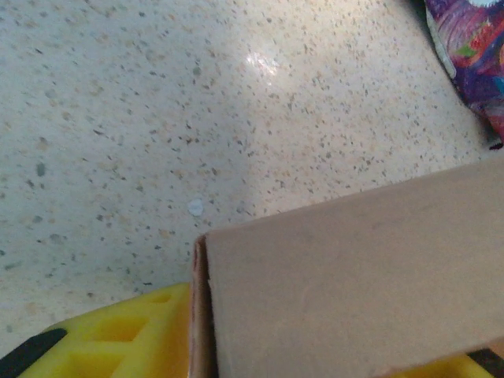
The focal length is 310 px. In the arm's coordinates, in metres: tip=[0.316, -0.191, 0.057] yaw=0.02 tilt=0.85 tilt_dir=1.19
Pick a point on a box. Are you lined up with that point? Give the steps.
Box: pixel (287, 295)
Going straight down, the gripper lands at: (256, 301)
Error right in the image ≈ -0.004 m
Error up in the image ≈ 0.002 m
Image right, in the arm's axes = (cos(yaw), sin(yaw)) = (cos(0.02), sin(0.02)) = (1.000, 0.020)
Image up, in the arm's axes = (-sin(yaw), cos(yaw)) = (-0.020, 1.000)
Move = error right * image right + error up * image up = -0.004 * (1.000, 0.020) + 0.002 * (-0.020, 1.000) = (-0.004, 0.002) m
Target = tip + move = (0.316, -0.191) + (-0.004, 0.002) = (0.312, -0.189) m
Length of the move = sqrt((-0.004)^2 + 0.002^2) = 0.004 m
Lined up (within 0.02 m)? 0.004 < 0.02, so yes
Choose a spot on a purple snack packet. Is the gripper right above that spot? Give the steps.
Purple snack packet: pixel (466, 27)
Going straight down, the gripper lands at: (256, 301)
Error right in the image ≈ 0.174 m
Error up in the image ≈ 0.184 m
Image right, in the arm's axes = (cos(yaw), sin(yaw)) = (cos(0.02), sin(0.02)) = (1.000, 0.020)
Image up, in the arm's axes = (-sin(yaw), cos(yaw)) = (-0.020, 1.000)
Move = error right * image right + error up * image up = 0.174 * (1.000, 0.020) + 0.184 * (-0.020, 1.000) = (0.170, 0.187) m
Target = tip + move = (0.316, -0.191) + (0.170, 0.187) = (0.486, -0.004) m
Length of the move = sqrt(0.170^2 + 0.187^2) = 0.253 m
Lined up (within 0.02 m)? 0.253 >= 0.02, so no
